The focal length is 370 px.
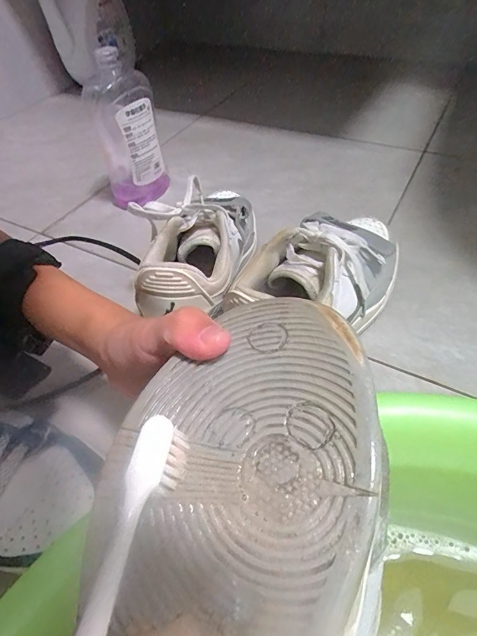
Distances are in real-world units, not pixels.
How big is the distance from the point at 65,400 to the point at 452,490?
0.294 meters

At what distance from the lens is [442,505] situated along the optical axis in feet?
0.603

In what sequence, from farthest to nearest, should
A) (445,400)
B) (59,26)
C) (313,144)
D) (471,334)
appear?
(59,26), (313,144), (471,334), (445,400)

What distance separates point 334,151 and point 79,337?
1.763ft

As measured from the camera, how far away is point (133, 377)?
0.192 m

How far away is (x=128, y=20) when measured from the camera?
2.748ft

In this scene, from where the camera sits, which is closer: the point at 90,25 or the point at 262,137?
the point at 262,137

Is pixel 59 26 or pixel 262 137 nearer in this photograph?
pixel 262 137

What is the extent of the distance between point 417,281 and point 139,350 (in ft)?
1.081

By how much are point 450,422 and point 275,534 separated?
0.101 m

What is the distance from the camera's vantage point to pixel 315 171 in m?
0.564

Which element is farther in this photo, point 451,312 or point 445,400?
point 451,312

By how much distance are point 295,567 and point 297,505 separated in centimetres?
1.6

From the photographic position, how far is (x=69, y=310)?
0.226 m

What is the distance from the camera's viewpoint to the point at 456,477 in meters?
0.169

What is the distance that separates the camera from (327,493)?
11.5 cm

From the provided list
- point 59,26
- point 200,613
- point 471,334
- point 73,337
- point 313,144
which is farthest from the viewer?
point 59,26

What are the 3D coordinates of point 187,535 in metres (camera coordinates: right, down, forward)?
(-0.016, 0.068, 0.117)

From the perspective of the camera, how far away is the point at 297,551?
0.362 ft

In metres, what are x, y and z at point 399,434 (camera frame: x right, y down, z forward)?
(0.074, 0.053, 0.170)

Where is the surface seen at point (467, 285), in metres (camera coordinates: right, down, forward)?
(0.239, -0.034, 0.390)

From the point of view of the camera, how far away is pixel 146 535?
11.9cm

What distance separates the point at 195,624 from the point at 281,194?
1.652 feet
